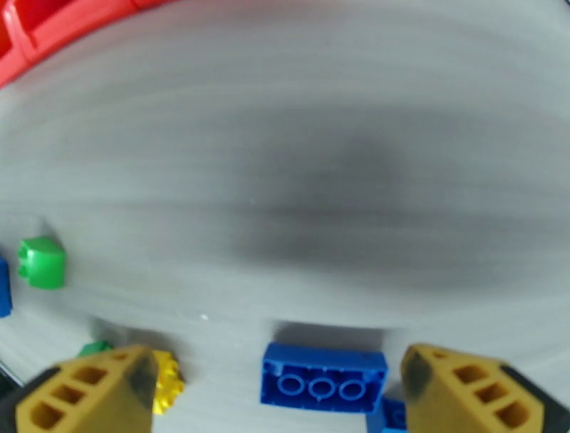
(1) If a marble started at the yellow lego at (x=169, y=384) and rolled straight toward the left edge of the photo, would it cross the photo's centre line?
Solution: No.
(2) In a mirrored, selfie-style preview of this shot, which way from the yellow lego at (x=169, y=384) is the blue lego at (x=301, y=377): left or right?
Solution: Left.
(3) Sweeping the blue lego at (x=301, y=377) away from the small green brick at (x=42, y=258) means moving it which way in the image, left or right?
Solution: Right.
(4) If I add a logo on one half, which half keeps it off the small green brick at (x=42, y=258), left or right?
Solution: Right.
